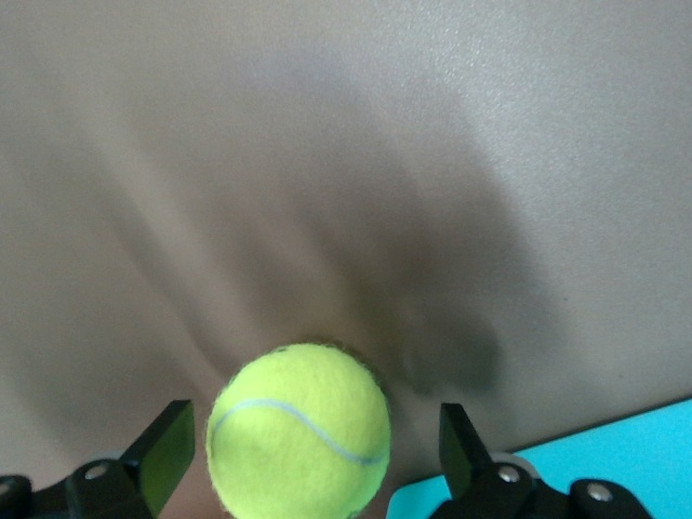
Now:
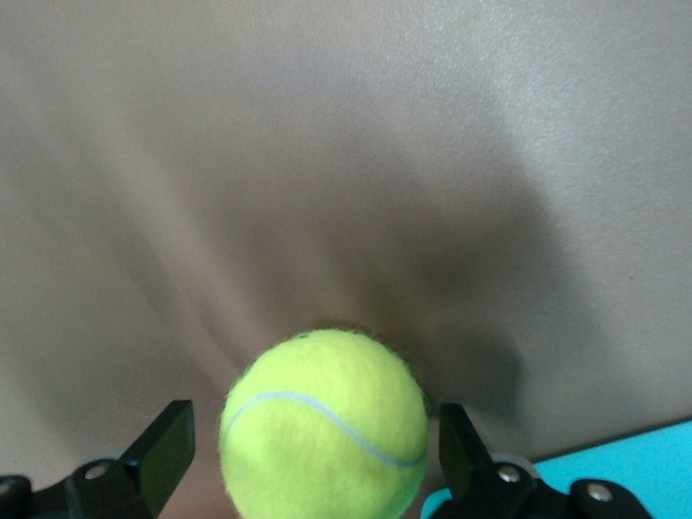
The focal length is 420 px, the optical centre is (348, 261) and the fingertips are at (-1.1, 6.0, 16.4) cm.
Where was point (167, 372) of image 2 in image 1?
[156, 380]
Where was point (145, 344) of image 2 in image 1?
[136, 352]
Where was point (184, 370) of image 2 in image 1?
[172, 377]
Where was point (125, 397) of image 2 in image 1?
[117, 403]
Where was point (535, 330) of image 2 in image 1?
[508, 326]
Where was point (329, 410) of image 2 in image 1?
[303, 415]
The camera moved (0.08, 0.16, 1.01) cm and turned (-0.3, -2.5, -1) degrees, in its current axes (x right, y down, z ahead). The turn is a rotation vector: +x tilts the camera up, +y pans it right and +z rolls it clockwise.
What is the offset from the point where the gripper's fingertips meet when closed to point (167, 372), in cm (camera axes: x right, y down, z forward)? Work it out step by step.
Match in image 1: (156, 380)
Lens distortion: small
With the camera's turn undone = (156, 380) rotated by (0.3, 2.5, 1) degrees = (176, 372)
Parallax in x = 176 - 167 = 9 px, too small to triangulate
Depth ≈ 18.3 cm
Right of the camera = (x - centre x) · depth / focal length = (167 - 348) · 18.3 / 420 = -7.9 cm
Down from the camera = (y - centre y) · depth / focal length = (372 - 261) · 18.3 / 420 = 4.8 cm
From the fingertips = (right, down, depth) - fingertips = (-7.9, 4.8, 18.3) - (-1.1, 6.0, 16.4) = (-6.8, -1.2, 1.9) cm
Between the fingers? no
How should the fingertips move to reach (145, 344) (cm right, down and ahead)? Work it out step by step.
Match in image 1: (136, 352)
Lens distortion: small
With the camera's turn undone = (136, 352) rotated by (0.3, 2.5, 1) degrees = (157, 344)
Parallax in x = 157 - 145 = 12 px
Pixels from centre = 157 - 348 = -191 px
Depth = (focal length · move right - pixels from centre · move ahead) / parallax = (420 · 0.08 - (-191) · 1.01) / 12 = (33.6 - (-192.91)) / 12 = 226.51 / 12 = 18.9 cm
Right of the camera = (x - centre x) · depth / focal length = (145 - 348) · 18.9 / 420 = -9.1 cm
Down from the camera = (y - centre y) · depth / focal length = (344 - 261) · 18.9 / 420 = 3.7 cm
From the fingertips = (right, down, depth) - fingertips = (-9.1, 3.7, 18.9) - (-1.1, 6.0, 16.4) = (-8.0, -2.3, 2.5) cm
Between the fingers? no
